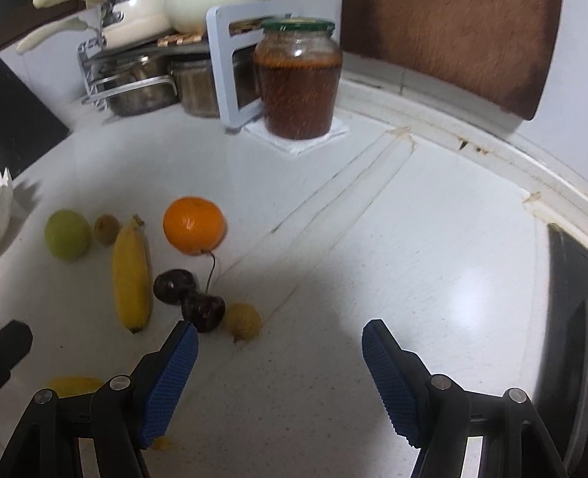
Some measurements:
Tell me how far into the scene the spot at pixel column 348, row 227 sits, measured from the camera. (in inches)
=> 9.6 inches.
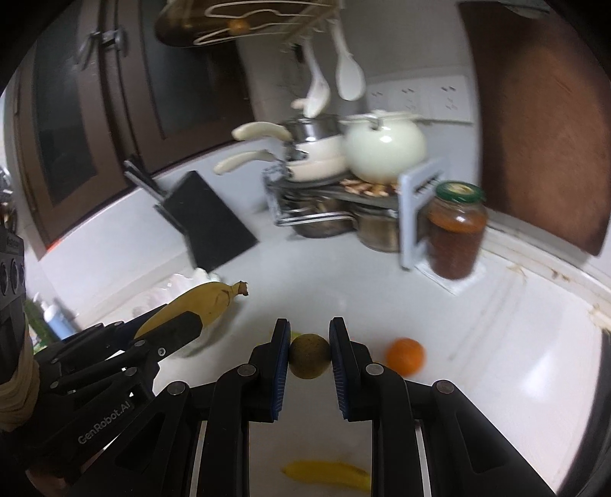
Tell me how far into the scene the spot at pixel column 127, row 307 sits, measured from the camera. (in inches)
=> 18.7 inches.
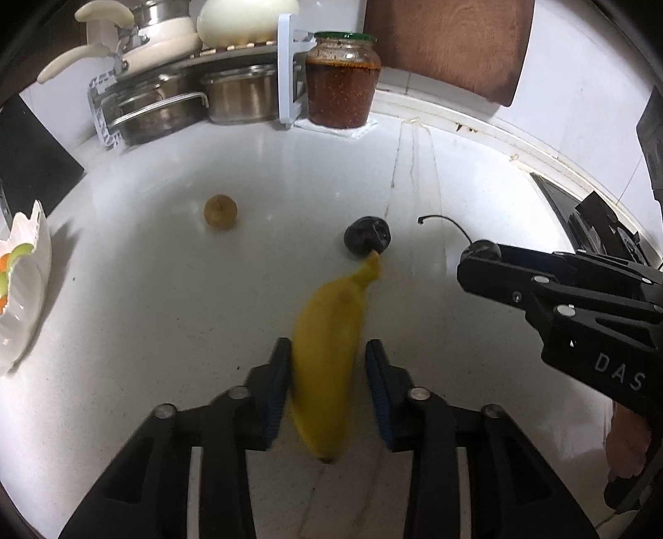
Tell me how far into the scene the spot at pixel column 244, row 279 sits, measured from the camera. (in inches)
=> 6.0 inches.
